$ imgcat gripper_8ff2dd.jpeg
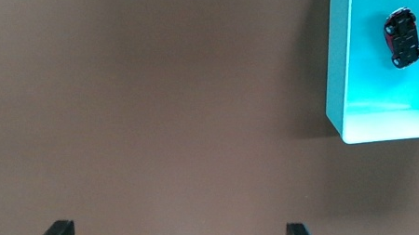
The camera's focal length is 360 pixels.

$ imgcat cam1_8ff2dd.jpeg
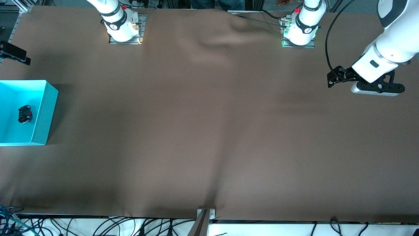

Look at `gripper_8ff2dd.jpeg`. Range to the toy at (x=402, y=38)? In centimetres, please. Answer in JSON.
{"estimate_cm": 61.7}
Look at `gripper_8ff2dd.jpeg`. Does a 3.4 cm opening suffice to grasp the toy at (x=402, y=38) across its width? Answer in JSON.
{"estimate": false}
